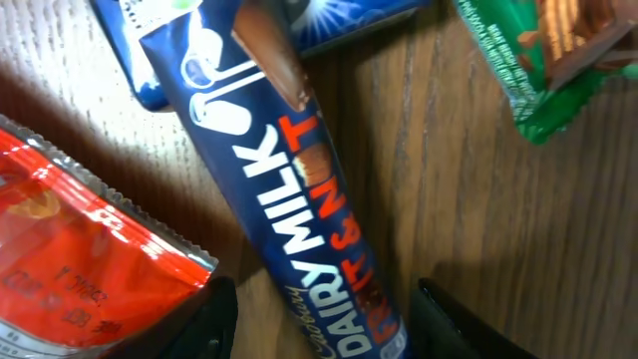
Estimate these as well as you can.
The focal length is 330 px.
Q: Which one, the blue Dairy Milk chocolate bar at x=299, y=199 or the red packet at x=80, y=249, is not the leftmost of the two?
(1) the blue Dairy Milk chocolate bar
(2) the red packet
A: (1) the blue Dairy Milk chocolate bar
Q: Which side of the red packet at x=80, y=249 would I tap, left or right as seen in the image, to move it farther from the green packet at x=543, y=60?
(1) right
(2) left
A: (1) right
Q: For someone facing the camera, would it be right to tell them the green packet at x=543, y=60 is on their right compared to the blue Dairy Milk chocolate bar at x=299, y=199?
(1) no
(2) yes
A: (1) no
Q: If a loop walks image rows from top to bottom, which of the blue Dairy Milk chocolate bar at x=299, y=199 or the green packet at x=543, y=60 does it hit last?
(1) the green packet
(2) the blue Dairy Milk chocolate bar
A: (2) the blue Dairy Milk chocolate bar
